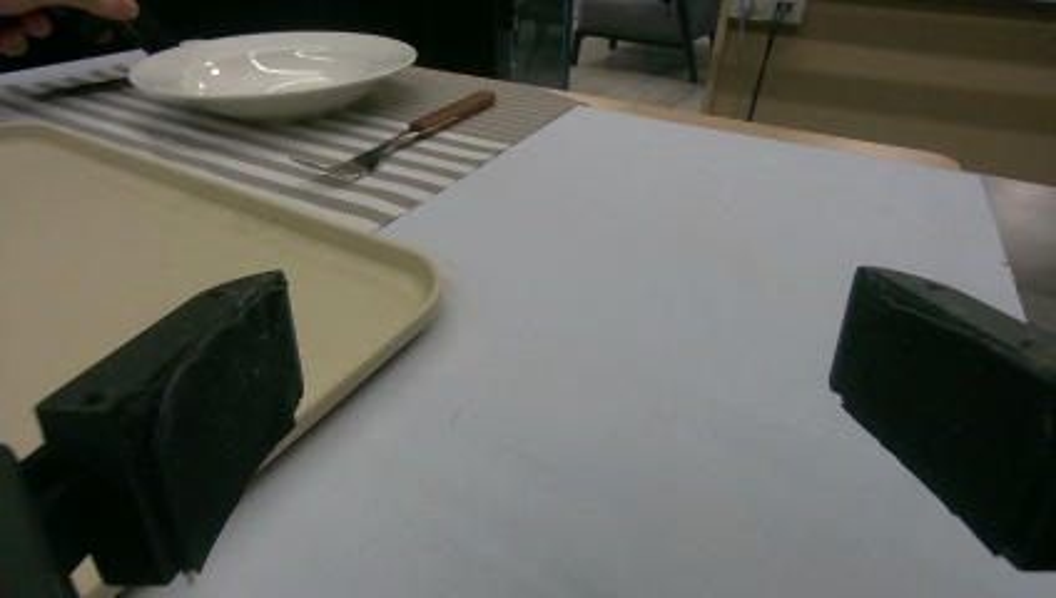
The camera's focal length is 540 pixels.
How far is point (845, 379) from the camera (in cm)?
8.8
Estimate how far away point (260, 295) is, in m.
0.07
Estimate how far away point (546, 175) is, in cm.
34.3
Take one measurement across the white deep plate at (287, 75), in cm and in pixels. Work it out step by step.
Physical span: about 18.7 cm
Edge pixels: (130, 75), (384, 75)
Span in pixels = 384 - 130 = 254 px
